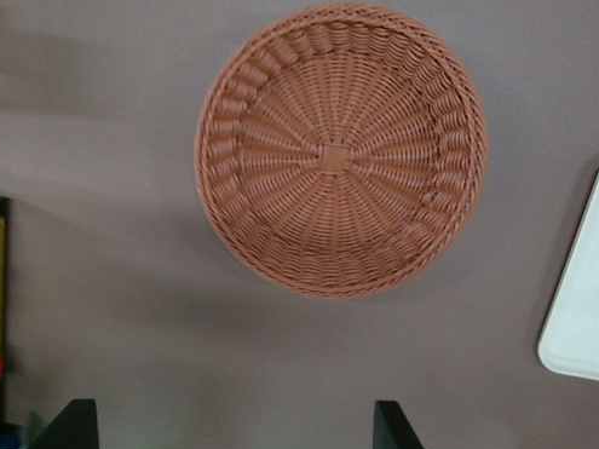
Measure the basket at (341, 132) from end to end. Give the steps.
Physical size ≈ 29.3 cm
Endpoints: (340, 4), (340, 297)
Apparent size = 297 − 4 = 293 px
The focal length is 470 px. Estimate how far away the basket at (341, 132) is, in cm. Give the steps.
Distance from the camera = focal length × physical size ÷ apparent size = 470 × 29.3 ÷ 293 = 47.0 cm
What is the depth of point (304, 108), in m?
0.506
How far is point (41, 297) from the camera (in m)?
0.612
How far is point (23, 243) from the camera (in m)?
0.595
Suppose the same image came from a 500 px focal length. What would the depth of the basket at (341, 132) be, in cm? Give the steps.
Distance from the camera = focal length × physical size ÷ apparent size = 500 × 29.3 ÷ 293 = 50.0 cm
